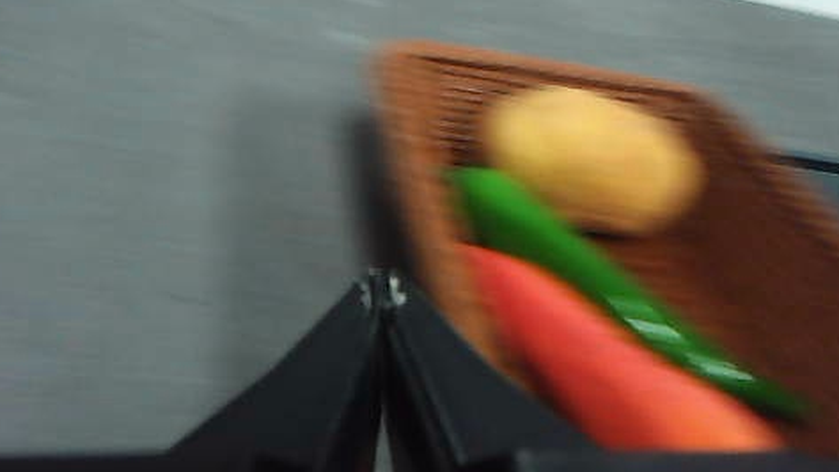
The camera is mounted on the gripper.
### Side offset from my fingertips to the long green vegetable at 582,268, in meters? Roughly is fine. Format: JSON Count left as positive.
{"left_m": -0.08}

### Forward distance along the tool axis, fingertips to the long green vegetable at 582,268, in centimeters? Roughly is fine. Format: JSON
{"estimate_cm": 16}

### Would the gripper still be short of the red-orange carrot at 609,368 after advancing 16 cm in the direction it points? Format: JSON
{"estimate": false}

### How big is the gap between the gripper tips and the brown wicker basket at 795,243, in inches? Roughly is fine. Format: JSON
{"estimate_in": 11}

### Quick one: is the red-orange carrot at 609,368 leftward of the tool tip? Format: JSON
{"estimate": false}

